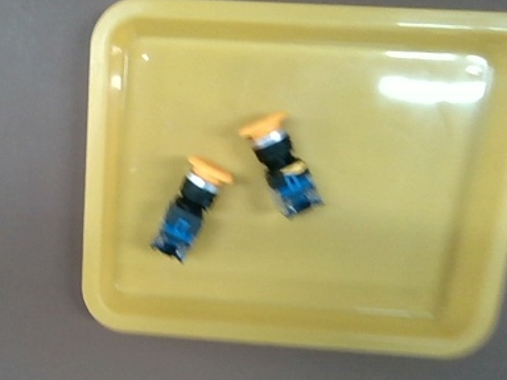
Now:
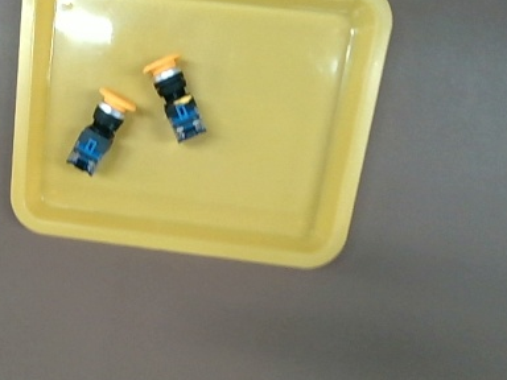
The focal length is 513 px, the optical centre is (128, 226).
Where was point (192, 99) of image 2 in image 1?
[305, 167]
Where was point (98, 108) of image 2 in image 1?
[187, 181]
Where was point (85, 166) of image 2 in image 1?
[173, 251]
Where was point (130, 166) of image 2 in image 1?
[221, 244]
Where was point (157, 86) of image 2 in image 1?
[258, 151]
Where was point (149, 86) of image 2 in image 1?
[246, 150]
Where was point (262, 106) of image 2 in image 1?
[381, 166]
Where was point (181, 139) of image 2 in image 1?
[291, 213]
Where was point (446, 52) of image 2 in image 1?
out of view
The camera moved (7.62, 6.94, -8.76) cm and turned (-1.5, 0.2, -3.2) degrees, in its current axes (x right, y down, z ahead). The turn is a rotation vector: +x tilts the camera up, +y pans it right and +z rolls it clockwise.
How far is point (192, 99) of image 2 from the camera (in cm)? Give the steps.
Match in image 1: (305, 167)
Lens distortion: small
Corrected for the turn = (305, 167) rotated by (1.5, -0.2, 3.2) degrees = (307, 163)
Disparity in x = 307 - 192 = 115 px
Pixels from centre = 307 - 128 = 179 px
Depth = (focal length * move right - pixels from centre * move ahead) / disparity = (513 * 7.62 - 179 * (-8.76)) / 115 = (3909.06 - (-1568.04)) / 115 = 5477.1 / 115 = 47.6 cm
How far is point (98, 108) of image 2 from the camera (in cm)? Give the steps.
Match in image 1: (187, 181)
Lens distortion: small
Corrected for the turn = (187, 181) rotated by (1.5, -0.2, 3.2) degrees = (188, 171)
Disparity in x = 188 - 98 = 90 px
Pixels from centre = 188 - 128 = 60 px
Depth = (focal length * move right - pixels from centre * move ahead) / disparity = (513 * 7.62 - 60 * (-8.76)) / 90 = (3909.06 - (-525.6)) / 90 = 4434.66 / 90 = 49.3 cm
